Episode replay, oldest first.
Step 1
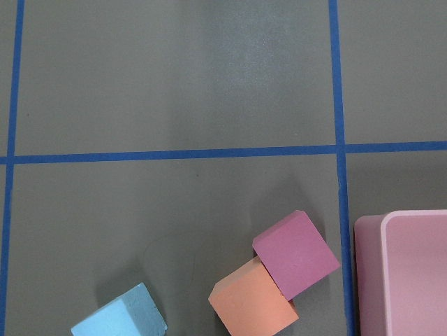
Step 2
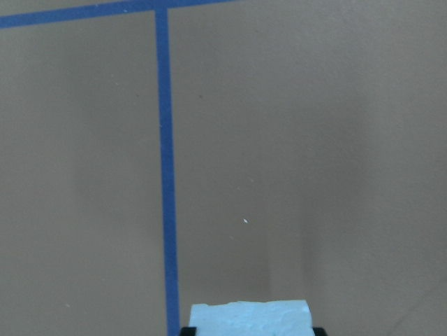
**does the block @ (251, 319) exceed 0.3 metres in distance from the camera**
Nope

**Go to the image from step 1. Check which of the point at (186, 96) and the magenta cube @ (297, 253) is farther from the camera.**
The point at (186, 96)

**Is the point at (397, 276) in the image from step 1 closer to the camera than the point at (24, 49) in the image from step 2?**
Nope

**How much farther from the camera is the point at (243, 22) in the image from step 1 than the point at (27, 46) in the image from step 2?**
0.137 metres

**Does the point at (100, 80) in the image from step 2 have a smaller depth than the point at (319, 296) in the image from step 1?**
Yep

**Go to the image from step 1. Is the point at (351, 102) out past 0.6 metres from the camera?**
Nope

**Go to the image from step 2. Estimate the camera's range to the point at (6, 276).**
Around 0.256 metres

